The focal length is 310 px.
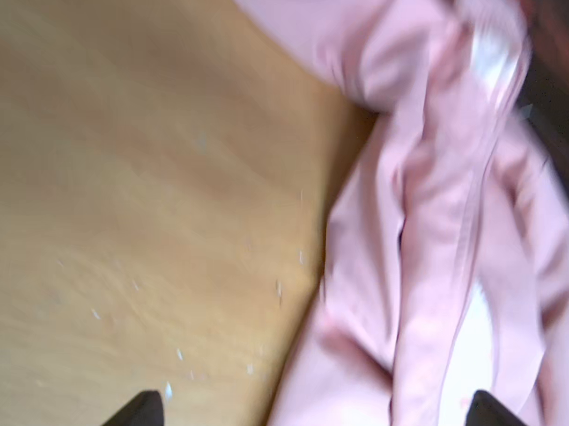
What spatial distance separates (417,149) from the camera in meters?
0.238

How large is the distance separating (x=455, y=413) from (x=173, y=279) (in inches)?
9.05

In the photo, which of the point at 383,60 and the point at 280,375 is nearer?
the point at 280,375

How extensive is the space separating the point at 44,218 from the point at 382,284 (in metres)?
0.220

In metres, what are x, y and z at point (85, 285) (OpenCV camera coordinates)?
(-0.119, 0.042, 0.200)

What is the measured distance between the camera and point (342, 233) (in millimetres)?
249

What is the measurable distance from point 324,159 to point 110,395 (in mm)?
225

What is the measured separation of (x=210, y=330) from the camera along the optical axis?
0.728ft

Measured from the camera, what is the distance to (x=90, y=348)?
0.195 meters

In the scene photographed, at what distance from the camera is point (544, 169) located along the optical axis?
0.868 ft

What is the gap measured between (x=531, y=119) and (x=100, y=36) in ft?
1.519

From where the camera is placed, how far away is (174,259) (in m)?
0.222

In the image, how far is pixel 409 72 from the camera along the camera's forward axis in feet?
0.814

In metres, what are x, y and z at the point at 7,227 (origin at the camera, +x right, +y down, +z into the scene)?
(-0.155, 0.009, 0.191)

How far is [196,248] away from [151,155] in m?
0.067

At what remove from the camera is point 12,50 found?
0.209 metres

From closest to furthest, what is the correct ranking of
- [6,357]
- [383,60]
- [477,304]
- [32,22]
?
[6,357]
[32,22]
[477,304]
[383,60]

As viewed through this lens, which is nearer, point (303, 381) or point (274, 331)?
point (303, 381)

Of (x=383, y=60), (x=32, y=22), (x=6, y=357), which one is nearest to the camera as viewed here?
(x=6, y=357)

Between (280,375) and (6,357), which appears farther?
(280,375)

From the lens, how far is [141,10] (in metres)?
0.245

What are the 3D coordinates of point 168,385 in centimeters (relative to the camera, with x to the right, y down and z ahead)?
(-7.5, 10.6, 20.6)

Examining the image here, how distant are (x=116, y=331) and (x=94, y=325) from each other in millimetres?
13
